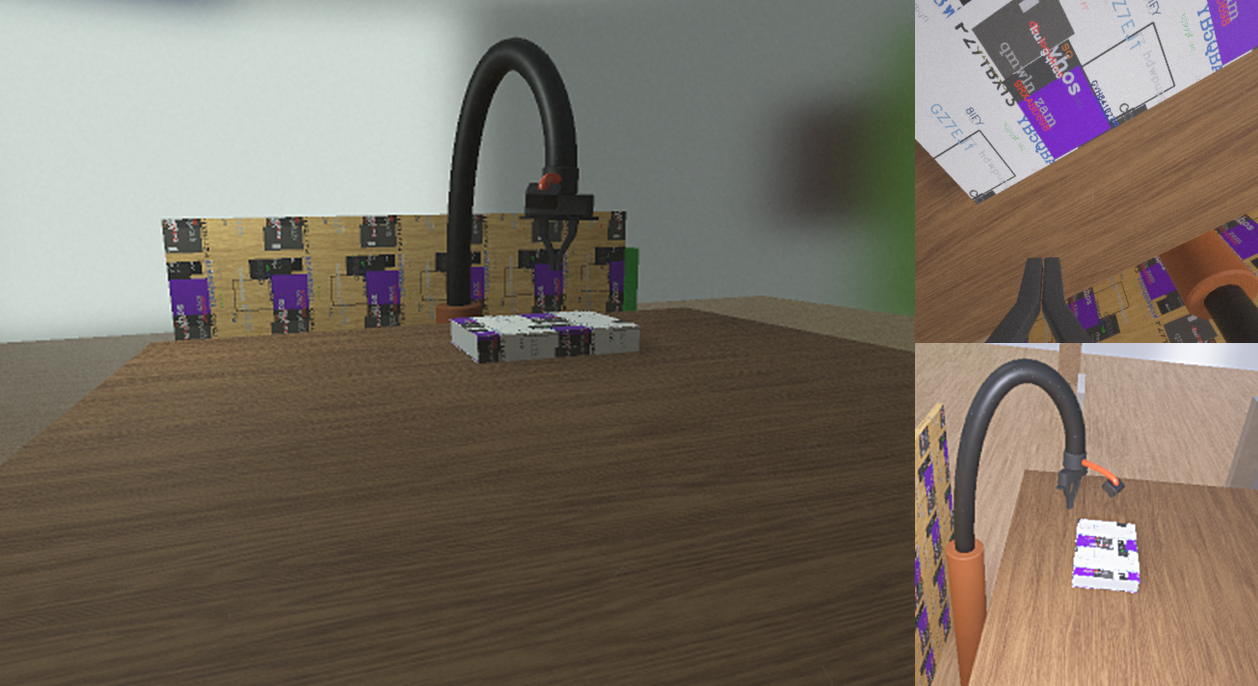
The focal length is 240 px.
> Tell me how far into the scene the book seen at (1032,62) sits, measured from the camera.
Roughly 14.3 cm.
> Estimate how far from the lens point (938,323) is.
Roughly 29.0 cm.
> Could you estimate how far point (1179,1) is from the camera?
Roughly 14.1 cm.
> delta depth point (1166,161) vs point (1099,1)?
Roughly 9.5 cm.
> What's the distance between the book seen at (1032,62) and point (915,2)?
Roughly 6.6 cm.
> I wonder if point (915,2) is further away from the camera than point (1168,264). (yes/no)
No.
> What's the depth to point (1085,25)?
Roughly 13.9 cm.
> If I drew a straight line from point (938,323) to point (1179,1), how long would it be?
Roughly 39.9 cm.
